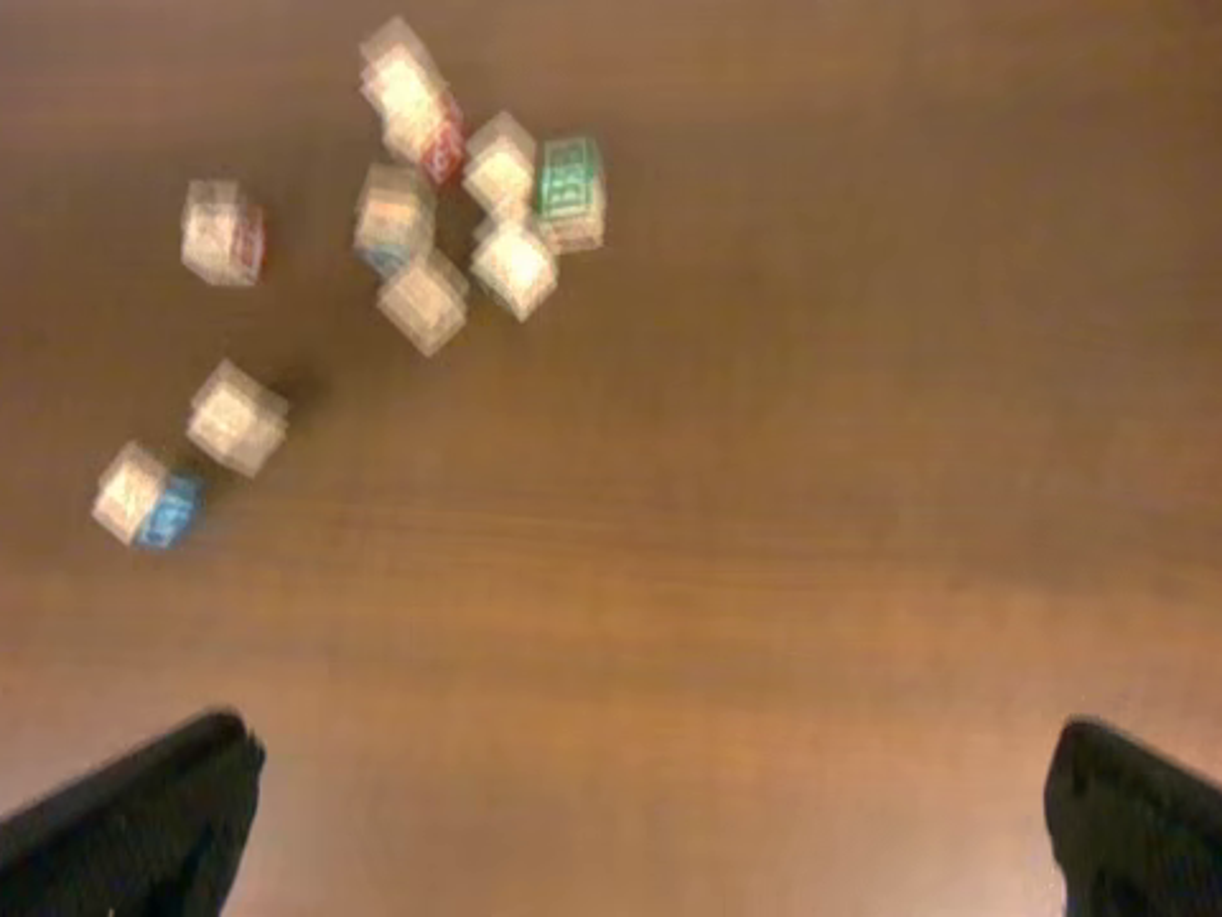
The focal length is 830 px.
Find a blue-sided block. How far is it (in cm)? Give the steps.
Position in the image: (171, 520)
Endpoints: (153, 547), (192, 479)
Apparent size = √((192 − 153)² + (547 − 479)²) = 78 px
Real size ≈ 4.2 cm
Depth = focal length × real size ÷ apparent size = 830 × 4.2 ÷ 78 = 44.7 cm
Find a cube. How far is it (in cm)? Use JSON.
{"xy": [222, 250], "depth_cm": 46.3}
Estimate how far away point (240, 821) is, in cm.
9.3
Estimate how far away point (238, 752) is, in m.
0.092
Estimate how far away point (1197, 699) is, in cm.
35.9
